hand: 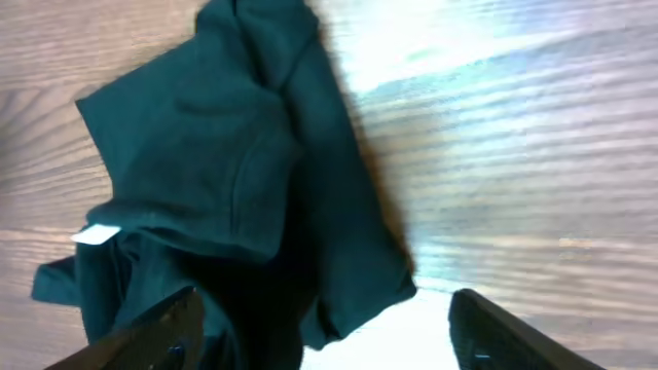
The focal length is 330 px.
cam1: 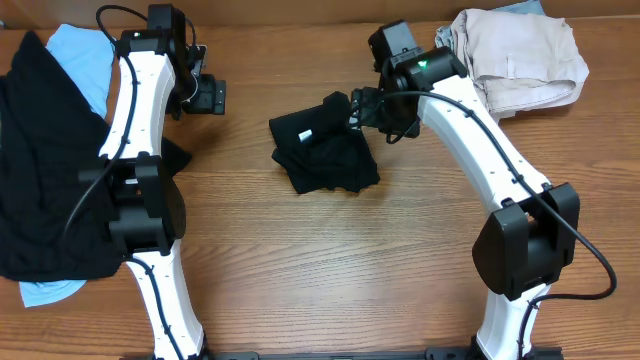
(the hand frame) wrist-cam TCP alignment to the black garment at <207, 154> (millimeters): left by 66; up by 9
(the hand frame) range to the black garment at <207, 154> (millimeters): 185
